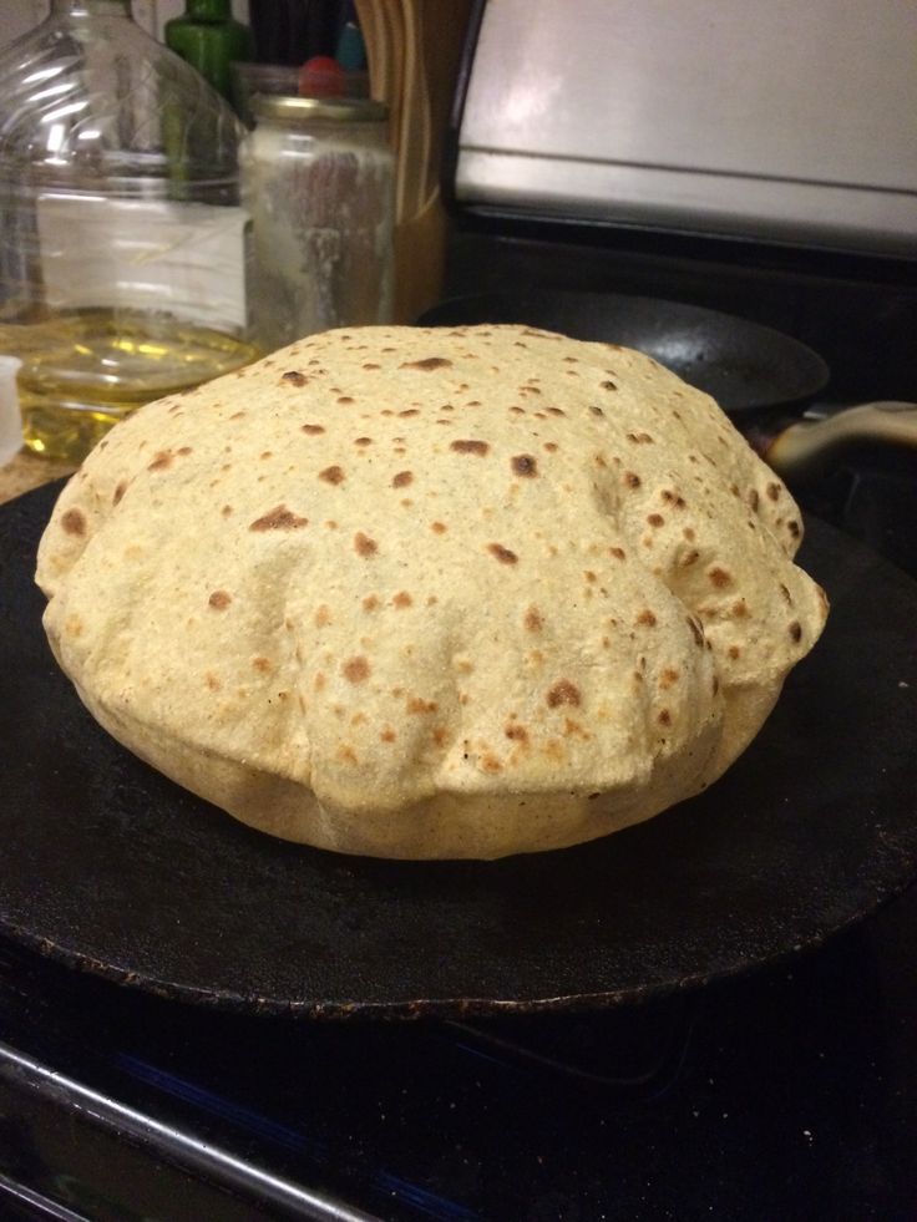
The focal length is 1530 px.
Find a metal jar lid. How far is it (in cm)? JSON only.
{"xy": [318, 108], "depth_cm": 83.8}
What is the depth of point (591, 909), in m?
0.543
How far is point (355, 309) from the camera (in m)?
0.910
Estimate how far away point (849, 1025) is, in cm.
56.6
